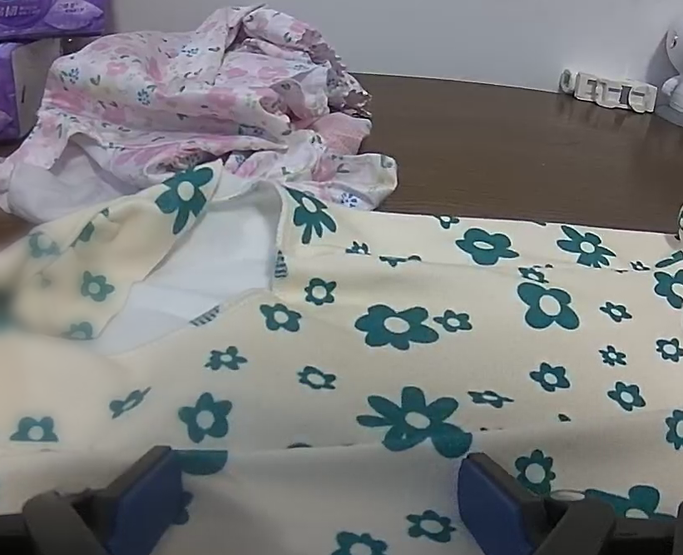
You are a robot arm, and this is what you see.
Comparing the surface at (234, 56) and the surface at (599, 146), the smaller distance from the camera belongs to the surface at (234, 56).
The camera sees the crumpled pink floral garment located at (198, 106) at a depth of 31 cm.
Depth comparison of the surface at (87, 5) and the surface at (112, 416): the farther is the surface at (87, 5).
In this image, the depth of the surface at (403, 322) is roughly 23 cm.
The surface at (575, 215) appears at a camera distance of 35 cm.
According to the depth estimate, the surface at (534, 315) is 24 cm from the camera.
